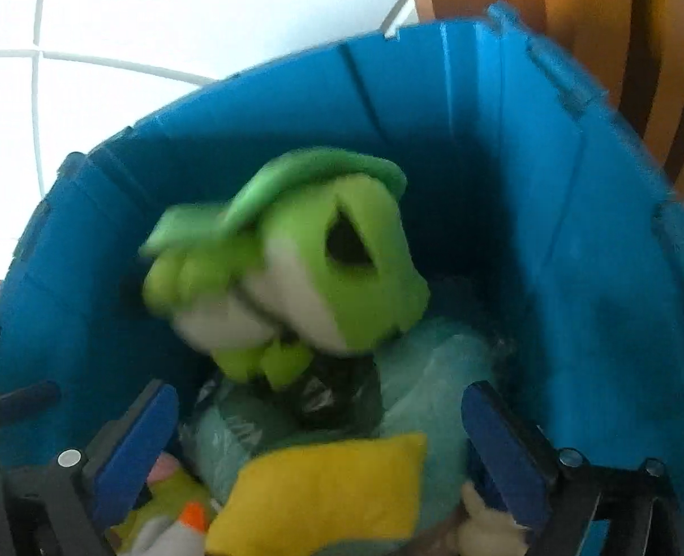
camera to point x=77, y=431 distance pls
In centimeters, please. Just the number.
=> 20.9
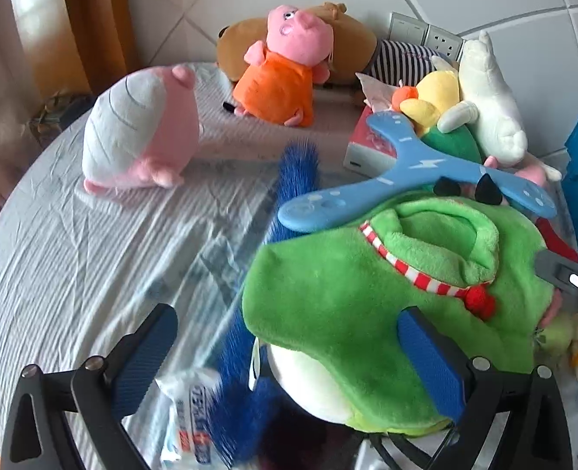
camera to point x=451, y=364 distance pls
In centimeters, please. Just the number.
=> 6.6
